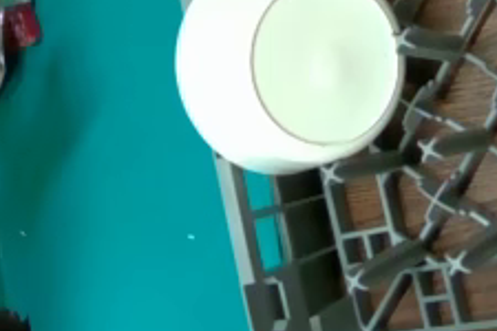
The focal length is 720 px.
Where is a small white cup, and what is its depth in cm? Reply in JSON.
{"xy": [288, 54], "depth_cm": 33.5}
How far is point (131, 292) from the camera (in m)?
0.528
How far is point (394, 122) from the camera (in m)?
0.424
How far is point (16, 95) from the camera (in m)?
0.589
